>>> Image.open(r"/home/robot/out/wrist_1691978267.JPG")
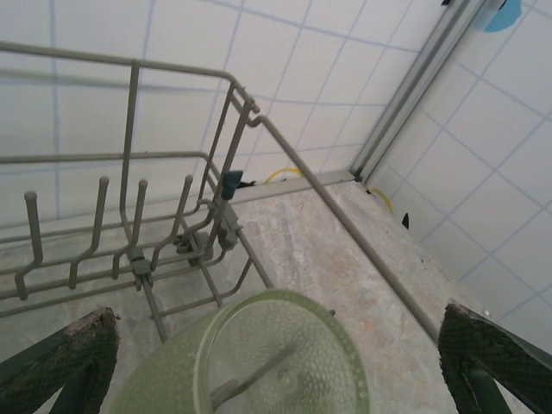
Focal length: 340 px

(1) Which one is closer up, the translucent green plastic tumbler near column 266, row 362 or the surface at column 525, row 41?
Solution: translucent green plastic tumbler near column 266, row 362
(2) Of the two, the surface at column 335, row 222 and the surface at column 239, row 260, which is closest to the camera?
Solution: surface at column 239, row 260
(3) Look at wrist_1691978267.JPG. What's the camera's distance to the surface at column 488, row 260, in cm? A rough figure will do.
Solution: 47
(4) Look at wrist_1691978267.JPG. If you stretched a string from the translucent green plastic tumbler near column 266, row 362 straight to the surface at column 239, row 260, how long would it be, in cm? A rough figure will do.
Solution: 23
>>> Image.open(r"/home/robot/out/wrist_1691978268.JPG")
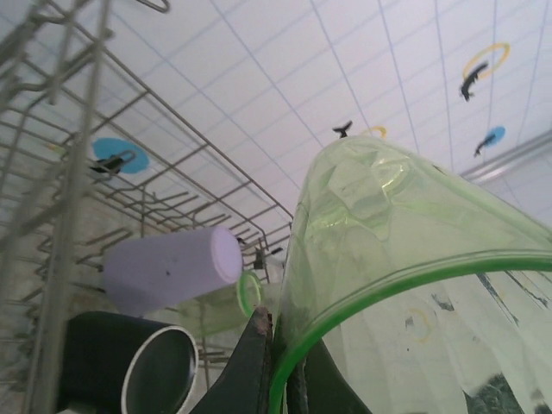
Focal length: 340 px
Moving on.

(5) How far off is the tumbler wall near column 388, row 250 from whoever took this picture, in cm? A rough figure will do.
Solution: 9
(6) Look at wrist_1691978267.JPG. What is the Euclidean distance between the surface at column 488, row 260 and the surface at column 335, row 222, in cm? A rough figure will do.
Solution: 23
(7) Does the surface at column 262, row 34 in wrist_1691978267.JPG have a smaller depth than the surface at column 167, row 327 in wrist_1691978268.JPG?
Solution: No.
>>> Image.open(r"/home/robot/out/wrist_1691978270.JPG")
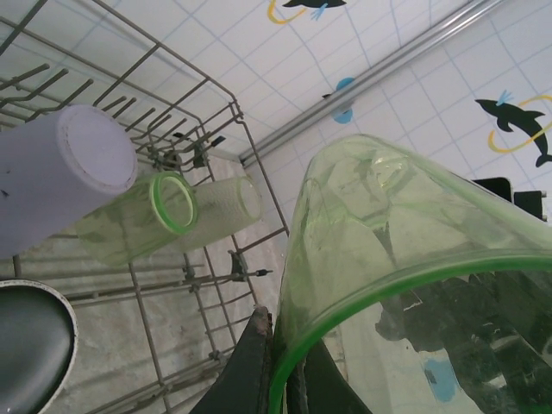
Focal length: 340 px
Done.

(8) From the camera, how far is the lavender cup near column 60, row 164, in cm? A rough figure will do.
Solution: 19
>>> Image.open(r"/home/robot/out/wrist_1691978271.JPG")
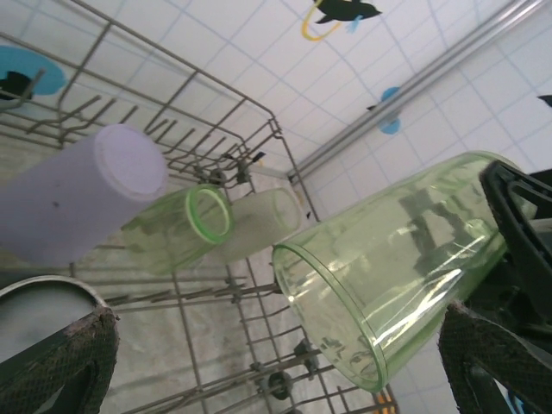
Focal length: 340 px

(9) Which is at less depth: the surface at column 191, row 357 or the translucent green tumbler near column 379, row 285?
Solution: translucent green tumbler near column 379, row 285
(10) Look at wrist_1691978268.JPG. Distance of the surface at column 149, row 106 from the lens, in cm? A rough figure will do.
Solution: 45
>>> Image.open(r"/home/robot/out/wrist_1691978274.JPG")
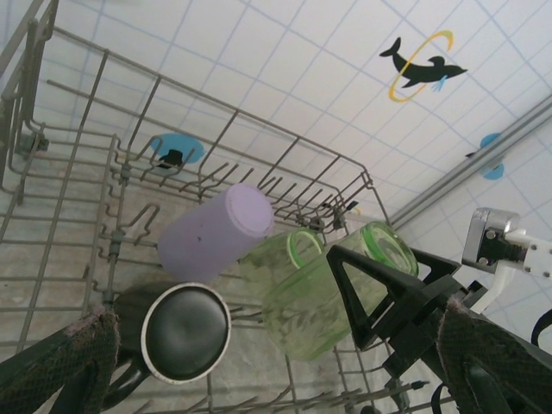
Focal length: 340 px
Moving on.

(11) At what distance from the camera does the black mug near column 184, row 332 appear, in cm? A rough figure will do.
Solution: 27
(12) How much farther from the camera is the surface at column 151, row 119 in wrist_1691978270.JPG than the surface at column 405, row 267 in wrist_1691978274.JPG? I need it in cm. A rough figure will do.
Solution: 31
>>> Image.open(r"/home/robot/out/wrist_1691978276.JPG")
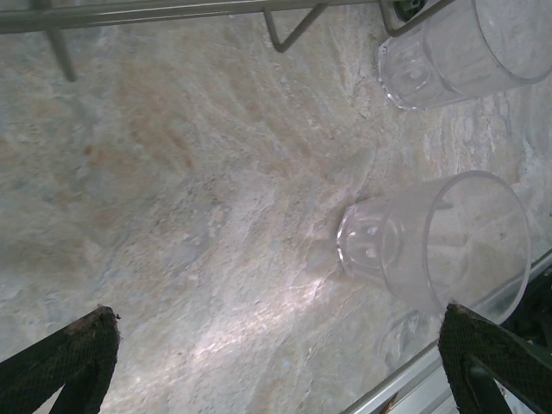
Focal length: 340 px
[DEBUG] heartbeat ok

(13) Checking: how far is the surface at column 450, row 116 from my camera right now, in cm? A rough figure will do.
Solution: 29
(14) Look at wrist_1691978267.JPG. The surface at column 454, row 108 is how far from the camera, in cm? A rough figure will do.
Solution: 47
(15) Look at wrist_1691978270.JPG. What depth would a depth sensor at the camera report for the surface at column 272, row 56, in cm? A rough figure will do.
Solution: 58
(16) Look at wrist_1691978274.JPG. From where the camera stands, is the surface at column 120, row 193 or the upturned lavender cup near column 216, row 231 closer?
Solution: upturned lavender cup near column 216, row 231
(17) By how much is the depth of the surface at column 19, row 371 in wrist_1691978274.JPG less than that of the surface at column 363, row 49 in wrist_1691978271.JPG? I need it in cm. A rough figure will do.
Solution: 54
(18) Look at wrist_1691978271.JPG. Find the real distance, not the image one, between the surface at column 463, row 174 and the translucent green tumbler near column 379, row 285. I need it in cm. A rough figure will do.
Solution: 9
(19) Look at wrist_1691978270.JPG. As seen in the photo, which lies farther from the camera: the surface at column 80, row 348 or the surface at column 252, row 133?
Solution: surface at column 252, row 133
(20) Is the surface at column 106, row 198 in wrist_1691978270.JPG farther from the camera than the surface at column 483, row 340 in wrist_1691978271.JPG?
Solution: Yes.
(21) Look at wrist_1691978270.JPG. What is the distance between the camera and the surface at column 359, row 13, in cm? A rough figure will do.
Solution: 58
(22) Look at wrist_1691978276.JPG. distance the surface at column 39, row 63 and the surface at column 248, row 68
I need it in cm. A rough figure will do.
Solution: 12
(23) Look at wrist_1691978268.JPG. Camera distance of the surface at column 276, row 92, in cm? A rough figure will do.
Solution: 49
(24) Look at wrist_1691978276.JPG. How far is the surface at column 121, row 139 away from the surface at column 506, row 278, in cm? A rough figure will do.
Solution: 24
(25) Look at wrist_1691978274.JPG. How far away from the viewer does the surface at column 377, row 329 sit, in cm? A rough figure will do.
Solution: 24
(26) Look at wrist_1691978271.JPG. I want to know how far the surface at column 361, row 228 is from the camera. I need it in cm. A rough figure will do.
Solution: 16
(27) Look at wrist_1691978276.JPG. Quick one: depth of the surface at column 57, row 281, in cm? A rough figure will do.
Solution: 18
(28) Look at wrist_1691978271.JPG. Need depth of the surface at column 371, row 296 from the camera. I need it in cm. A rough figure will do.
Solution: 14
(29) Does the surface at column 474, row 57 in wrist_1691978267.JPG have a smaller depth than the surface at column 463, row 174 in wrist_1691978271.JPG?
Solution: No.
